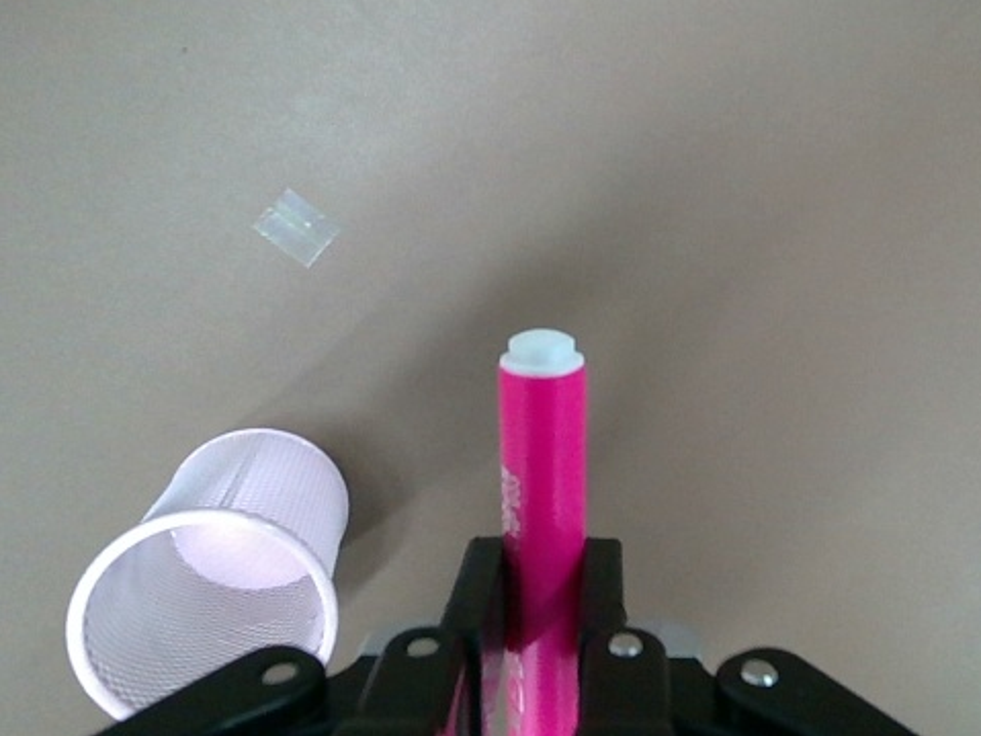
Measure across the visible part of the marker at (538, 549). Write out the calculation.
Real size ≈ 1.4 cm
Edge pixels: (506, 549), (582, 549)
Size in the image = 582 − 506 = 76 px
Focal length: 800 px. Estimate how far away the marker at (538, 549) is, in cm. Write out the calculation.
Depth = focal length × real size ÷ size in the image = 800 × 1.4 ÷ 76 = 14.7 cm
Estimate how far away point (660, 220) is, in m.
0.39
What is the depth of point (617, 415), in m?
0.40
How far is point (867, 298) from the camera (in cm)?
41.8
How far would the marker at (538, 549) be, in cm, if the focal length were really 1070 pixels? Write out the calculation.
Depth = focal length × real size ÷ size in the image = 1070 × 1.4 ÷ 76 = 19.7 cm
